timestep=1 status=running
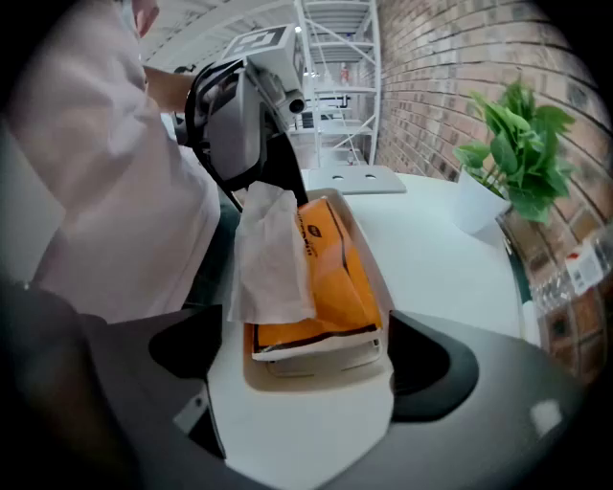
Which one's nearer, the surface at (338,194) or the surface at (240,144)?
The closer one is the surface at (240,144).
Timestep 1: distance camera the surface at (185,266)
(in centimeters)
About 13.5 centimetres from the camera.
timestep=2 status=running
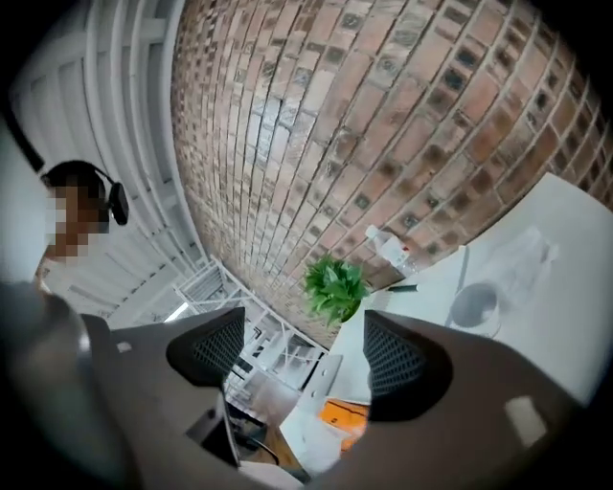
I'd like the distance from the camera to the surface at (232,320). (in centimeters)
Roughly 7.0 centimetres from the viewpoint.
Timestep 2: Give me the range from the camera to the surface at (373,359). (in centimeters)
Estimated at 6.9 centimetres.
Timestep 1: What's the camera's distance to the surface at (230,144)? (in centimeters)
Somewhere near 6.2 centimetres.
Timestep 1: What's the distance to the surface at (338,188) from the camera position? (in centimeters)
Roughly 26.9 centimetres.
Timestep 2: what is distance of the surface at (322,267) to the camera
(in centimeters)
The depth is 42.2 centimetres.
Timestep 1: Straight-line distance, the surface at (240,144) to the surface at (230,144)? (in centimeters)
They're about 0.6 centimetres apart.
